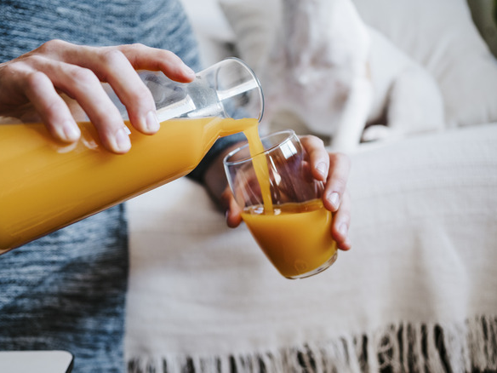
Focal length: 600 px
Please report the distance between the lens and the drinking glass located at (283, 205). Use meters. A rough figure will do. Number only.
0.43
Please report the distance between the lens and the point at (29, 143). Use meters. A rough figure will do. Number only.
0.30
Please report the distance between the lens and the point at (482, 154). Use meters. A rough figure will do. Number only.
0.50
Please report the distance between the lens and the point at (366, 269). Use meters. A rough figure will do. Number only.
0.51
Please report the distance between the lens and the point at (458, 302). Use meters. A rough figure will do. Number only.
0.51
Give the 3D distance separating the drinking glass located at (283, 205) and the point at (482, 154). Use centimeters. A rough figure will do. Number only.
20
